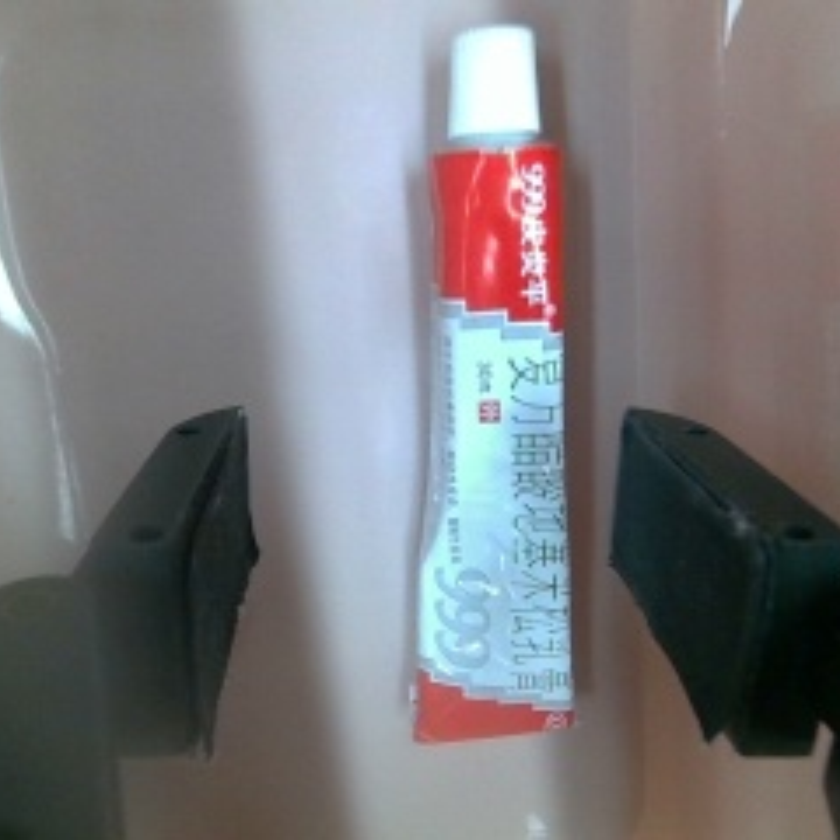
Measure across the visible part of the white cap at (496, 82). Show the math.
Actual span: about 1.3 cm
Edges: (453, 82), (533, 82)
Apparent span = 533 - 453 = 80 px
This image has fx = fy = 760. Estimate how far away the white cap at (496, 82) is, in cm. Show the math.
Distance from the camera = focal length * actual span / apparent span = 760 * 1.3 / 80 = 12.3 cm
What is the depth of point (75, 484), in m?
0.14
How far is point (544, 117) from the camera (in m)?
0.13
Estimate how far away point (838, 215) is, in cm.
13.9
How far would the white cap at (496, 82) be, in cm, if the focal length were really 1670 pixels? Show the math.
Distance from the camera = focal length * actual span / apparent span = 1670 * 1.3 / 80 = 27.1 cm
